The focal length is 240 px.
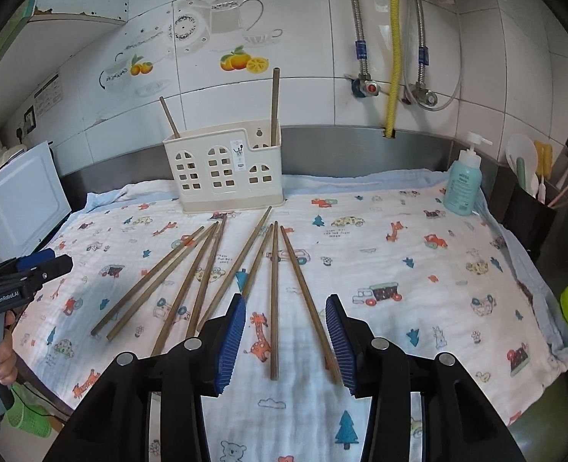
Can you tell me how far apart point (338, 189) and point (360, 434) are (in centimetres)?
40.6

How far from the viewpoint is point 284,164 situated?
49.5 cm

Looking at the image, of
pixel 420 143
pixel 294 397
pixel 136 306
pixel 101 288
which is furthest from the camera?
pixel 420 143

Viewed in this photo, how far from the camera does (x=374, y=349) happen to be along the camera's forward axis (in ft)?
0.232

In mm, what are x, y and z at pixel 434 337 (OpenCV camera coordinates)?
(150, 104, 180)

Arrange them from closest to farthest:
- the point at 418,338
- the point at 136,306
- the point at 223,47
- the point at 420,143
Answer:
1. the point at 418,338
2. the point at 136,306
3. the point at 223,47
4. the point at 420,143

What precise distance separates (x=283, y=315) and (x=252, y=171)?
0.235 m

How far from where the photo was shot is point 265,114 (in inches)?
17.99

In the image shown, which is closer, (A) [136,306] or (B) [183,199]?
(A) [136,306]

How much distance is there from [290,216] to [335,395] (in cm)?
27.5

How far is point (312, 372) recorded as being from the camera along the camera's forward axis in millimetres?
172

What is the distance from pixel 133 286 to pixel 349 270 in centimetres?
28.1

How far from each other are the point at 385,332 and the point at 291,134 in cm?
40.4

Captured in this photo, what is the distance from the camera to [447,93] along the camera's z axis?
38.6 centimetres

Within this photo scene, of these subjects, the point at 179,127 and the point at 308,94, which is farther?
the point at 179,127

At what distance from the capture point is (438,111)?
420 millimetres

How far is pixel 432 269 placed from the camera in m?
0.255

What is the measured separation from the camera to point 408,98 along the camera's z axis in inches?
15.82

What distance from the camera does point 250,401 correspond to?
0.153 metres

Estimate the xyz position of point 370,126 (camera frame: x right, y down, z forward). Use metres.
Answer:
(0.191, -0.232, 0.457)

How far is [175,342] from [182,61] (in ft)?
1.714

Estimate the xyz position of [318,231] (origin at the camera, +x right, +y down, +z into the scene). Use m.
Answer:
(0.050, 0.001, 0.338)
